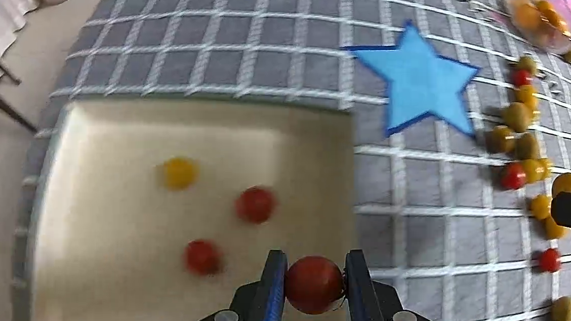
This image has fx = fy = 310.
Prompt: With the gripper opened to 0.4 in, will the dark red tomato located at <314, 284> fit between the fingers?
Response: nope

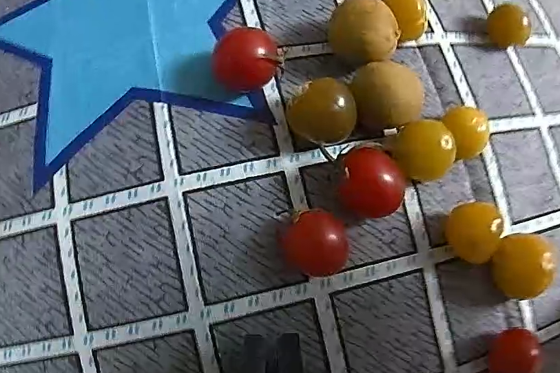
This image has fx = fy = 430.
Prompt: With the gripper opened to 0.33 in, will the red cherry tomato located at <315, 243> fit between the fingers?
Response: nope

